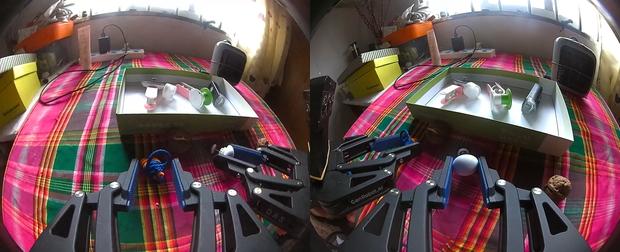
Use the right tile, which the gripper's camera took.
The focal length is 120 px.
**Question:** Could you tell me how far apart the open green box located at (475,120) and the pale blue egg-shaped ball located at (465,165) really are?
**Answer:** It's about 5.3 centimeters.

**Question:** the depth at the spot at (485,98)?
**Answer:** 20.8 centimeters from the camera.

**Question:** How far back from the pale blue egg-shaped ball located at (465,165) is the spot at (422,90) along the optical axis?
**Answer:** Just about 9.4 centimeters.

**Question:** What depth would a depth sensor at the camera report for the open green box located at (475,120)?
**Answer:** 13.4 centimeters or so.

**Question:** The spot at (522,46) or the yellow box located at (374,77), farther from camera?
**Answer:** The spot at (522,46) is further.

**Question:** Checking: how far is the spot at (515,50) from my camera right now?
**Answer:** Depth: 43.2 centimeters.

